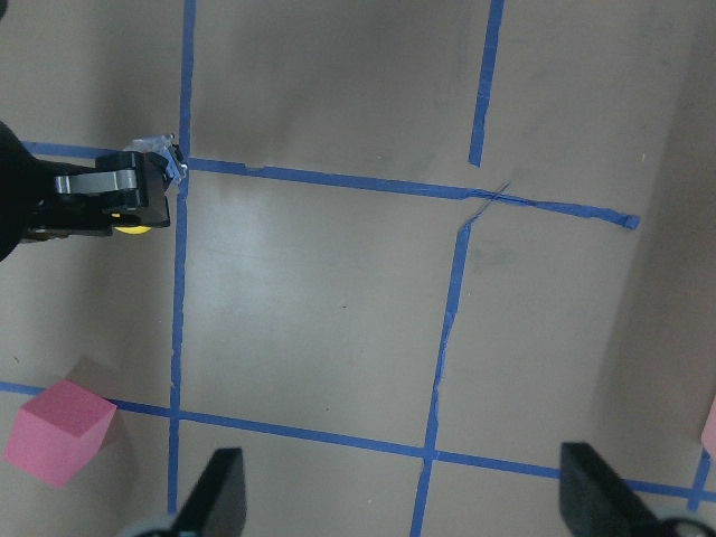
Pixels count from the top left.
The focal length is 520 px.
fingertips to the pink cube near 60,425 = 0.402 metres
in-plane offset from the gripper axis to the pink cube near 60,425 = 0.273 metres left, then 0.106 metres down
